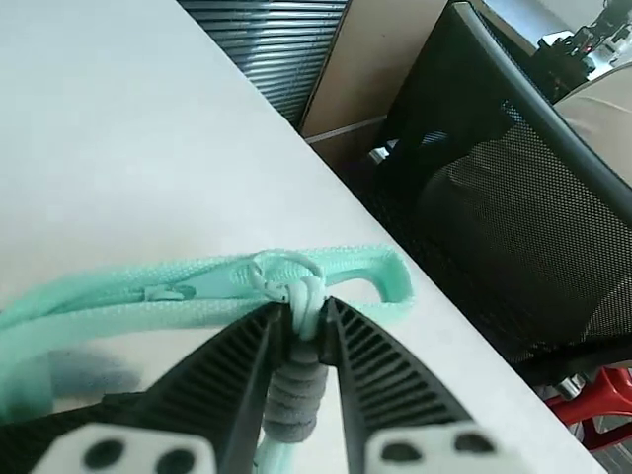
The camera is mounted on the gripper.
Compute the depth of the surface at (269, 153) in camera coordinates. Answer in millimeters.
490 mm

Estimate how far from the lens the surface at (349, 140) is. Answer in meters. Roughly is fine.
1.42 m

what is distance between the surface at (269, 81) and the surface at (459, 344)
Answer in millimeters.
849 mm

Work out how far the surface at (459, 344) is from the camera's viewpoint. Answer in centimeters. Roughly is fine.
45 cm

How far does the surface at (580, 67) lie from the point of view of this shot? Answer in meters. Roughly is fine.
0.93 m

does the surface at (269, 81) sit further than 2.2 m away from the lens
no

